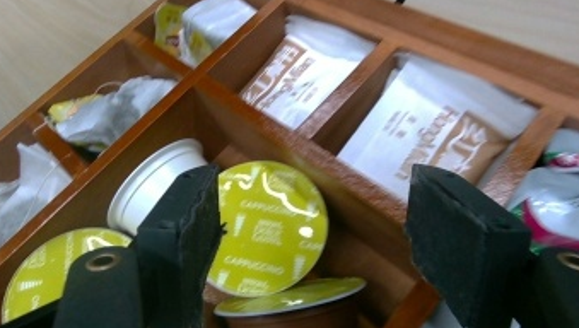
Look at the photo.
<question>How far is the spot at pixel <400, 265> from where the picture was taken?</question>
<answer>0.143 m.</answer>
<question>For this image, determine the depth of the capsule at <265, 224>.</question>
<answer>0.139 m.</answer>
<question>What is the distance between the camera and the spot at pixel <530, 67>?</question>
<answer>0.135 m.</answer>
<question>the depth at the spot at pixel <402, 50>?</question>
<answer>0.149 m.</answer>
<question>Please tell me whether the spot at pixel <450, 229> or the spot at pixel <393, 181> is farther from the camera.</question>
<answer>The spot at pixel <393, 181>.</answer>
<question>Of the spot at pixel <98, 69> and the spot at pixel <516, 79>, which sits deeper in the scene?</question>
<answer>The spot at pixel <98, 69>.</answer>
